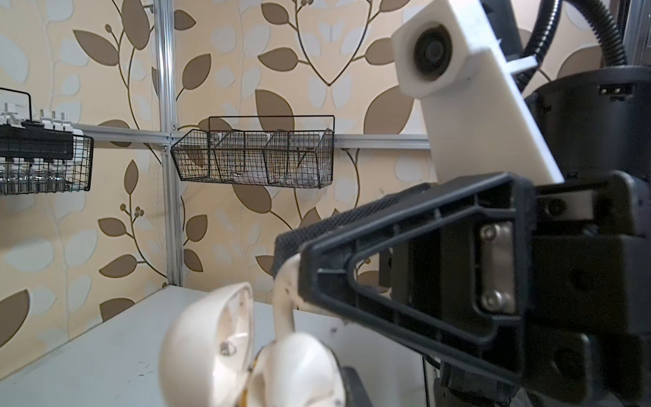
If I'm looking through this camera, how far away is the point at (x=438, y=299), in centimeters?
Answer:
About 12.9 cm
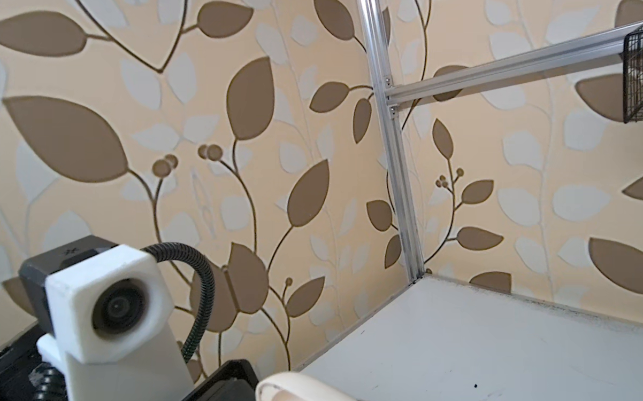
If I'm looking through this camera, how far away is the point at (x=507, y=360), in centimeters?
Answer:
About 56.4 cm
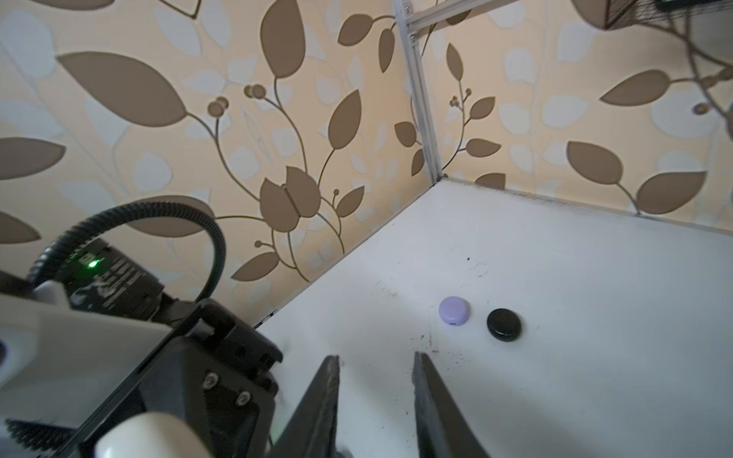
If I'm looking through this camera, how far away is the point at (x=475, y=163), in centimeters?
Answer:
About 76.0 cm
